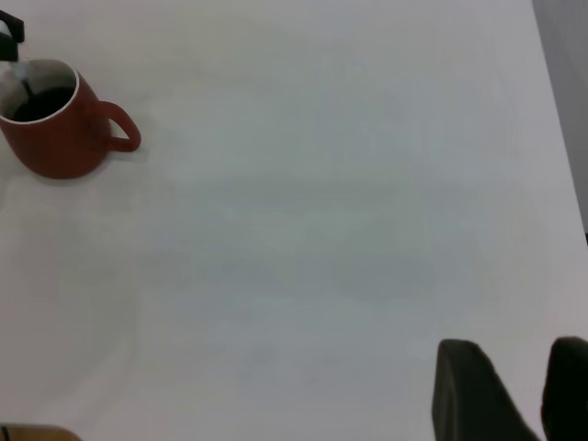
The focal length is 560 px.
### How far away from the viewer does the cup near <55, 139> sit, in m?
0.521 metres

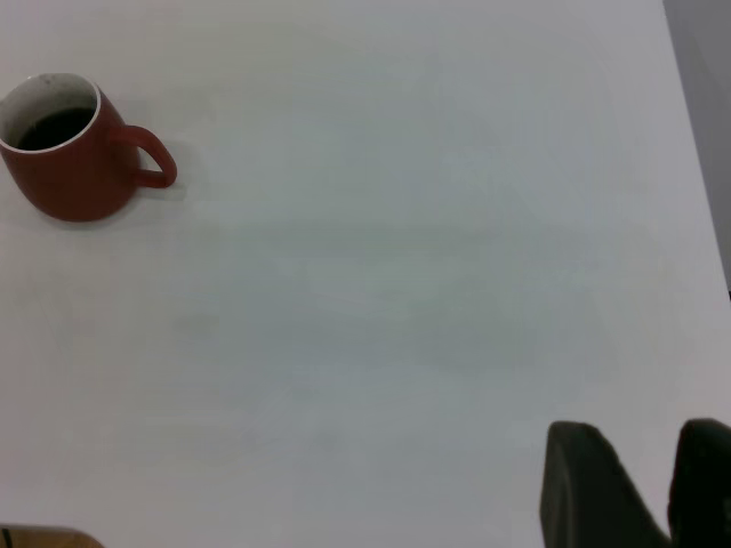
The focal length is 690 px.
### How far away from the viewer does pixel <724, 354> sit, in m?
0.510 metres

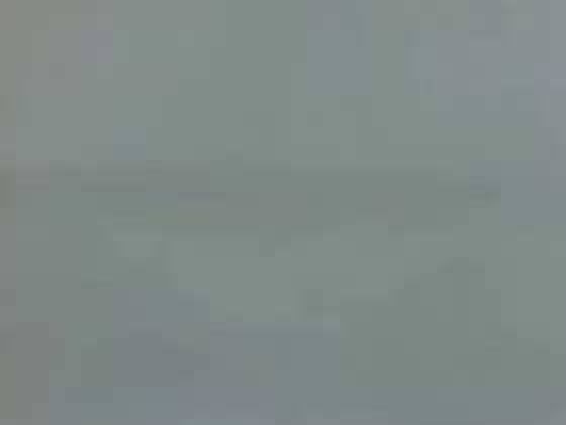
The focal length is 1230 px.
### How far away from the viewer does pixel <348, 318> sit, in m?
0.530 metres

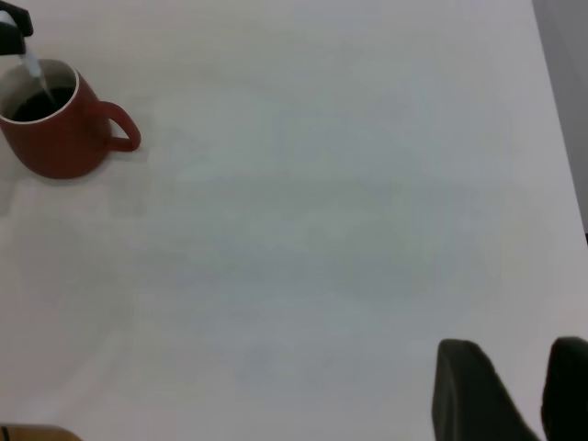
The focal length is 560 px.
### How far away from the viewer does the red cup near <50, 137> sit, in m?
0.517 metres

